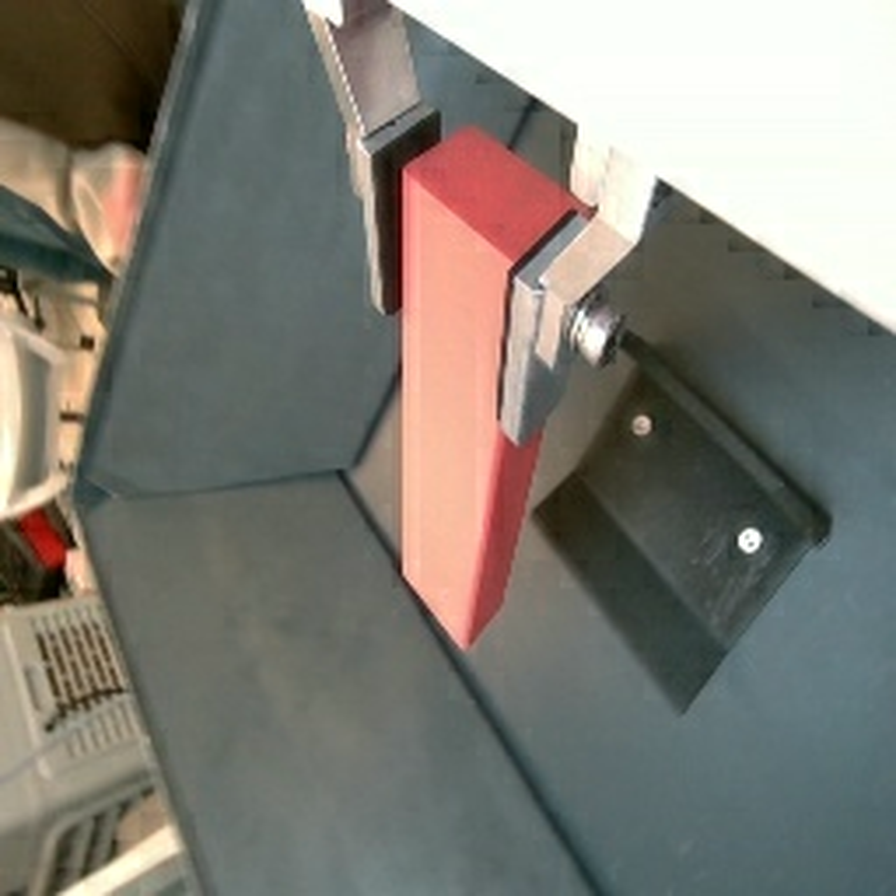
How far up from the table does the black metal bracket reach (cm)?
6.7 cm
